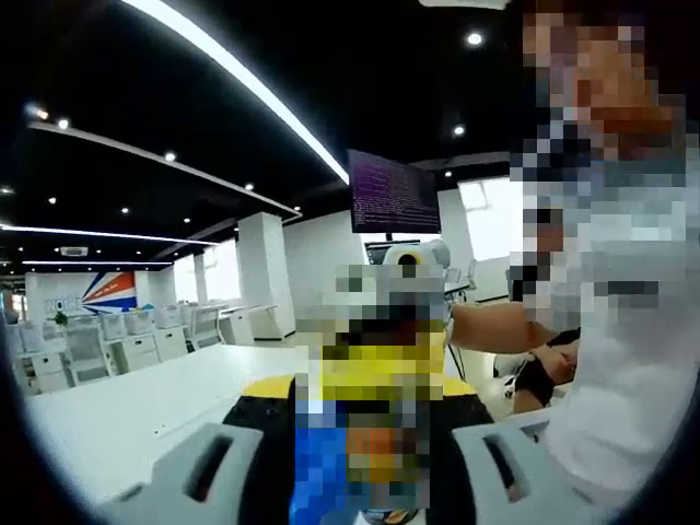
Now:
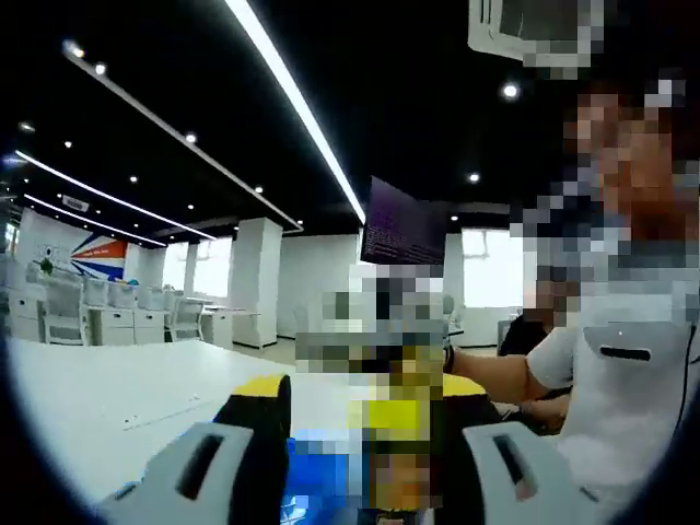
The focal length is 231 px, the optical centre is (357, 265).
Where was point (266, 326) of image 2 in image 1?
[284, 316]
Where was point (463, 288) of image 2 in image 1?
[470, 242]
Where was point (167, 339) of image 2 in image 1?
[191, 351]
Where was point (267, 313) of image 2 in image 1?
[282, 303]
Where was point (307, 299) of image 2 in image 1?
[320, 281]
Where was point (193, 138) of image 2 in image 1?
[172, 156]
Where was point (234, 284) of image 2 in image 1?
[245, 283]
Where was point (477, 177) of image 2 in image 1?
[462, 130]
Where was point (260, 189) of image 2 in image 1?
[251, 186]
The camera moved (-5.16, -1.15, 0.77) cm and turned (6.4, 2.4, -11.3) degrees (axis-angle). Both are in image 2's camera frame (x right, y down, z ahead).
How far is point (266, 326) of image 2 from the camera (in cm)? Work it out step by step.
In image 1: (284, 316)
Lens distortion: too large to triangulate
Estimated depth ≈ 427.5 cm
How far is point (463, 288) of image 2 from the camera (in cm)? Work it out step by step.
In image 1: (470, 242)
Lens distortion: too large to triangulate
Estimated depth ≈ 446.3 cm
